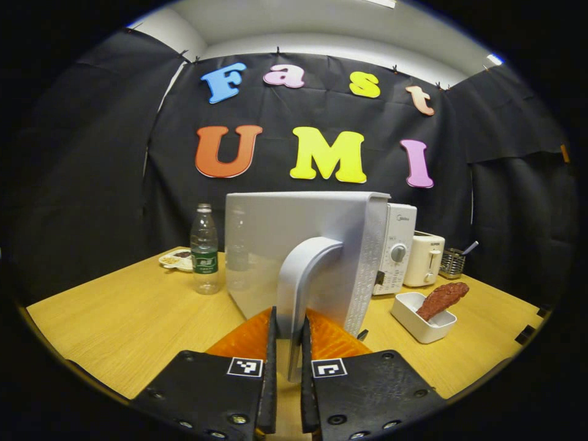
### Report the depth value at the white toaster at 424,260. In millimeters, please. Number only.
423

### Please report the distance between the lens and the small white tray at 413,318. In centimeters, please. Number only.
25.2

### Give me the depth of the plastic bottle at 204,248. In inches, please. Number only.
14.7

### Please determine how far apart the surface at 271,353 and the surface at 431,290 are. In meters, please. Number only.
0.536

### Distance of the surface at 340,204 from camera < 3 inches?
no

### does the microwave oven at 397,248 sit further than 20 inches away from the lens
no

